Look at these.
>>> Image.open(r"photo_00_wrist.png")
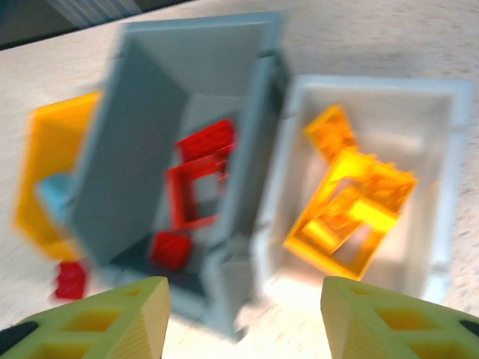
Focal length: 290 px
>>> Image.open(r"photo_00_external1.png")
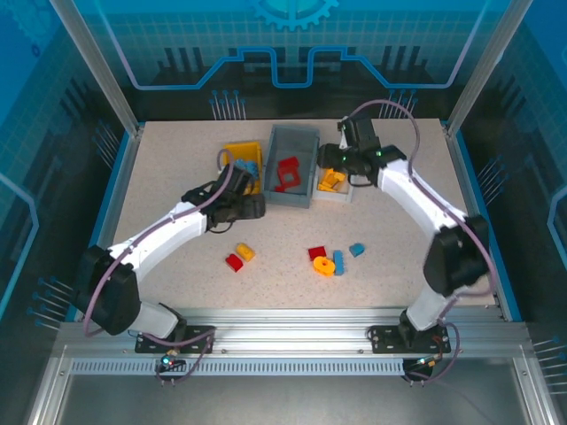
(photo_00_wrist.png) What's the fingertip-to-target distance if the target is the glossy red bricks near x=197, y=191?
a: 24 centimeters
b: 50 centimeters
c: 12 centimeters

a

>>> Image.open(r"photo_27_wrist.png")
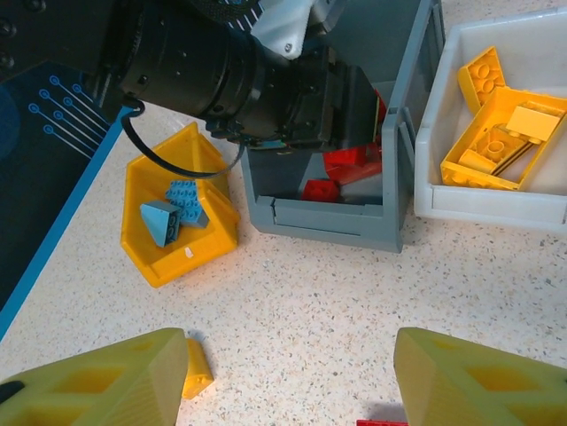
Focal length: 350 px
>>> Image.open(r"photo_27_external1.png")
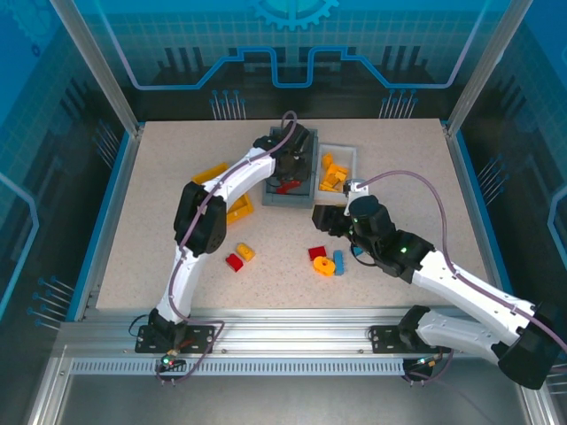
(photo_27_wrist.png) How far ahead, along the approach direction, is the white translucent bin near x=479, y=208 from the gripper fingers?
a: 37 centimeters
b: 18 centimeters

b

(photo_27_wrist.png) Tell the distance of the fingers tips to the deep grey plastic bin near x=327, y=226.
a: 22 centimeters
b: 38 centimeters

a

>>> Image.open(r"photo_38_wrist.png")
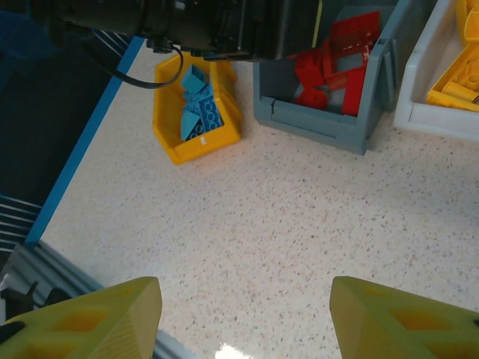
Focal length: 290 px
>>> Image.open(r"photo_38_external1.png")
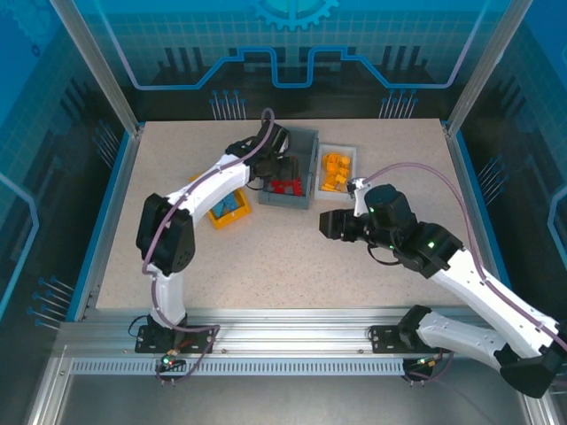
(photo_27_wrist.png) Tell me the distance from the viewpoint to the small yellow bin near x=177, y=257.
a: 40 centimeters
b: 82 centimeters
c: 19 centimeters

a

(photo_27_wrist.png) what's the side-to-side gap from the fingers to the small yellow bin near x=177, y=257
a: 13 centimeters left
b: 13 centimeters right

a

